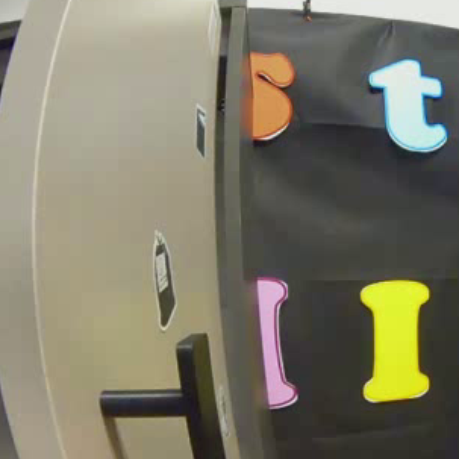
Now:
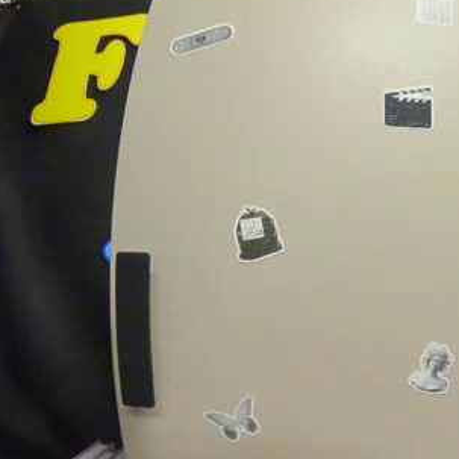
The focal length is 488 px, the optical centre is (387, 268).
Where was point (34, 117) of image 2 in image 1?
out of view
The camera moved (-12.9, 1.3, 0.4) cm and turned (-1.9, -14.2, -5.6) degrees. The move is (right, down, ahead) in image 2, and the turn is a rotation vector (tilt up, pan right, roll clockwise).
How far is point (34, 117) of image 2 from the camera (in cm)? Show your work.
Match in image 1: out of view, so can't triangulate
Depth: about 76.3 cm
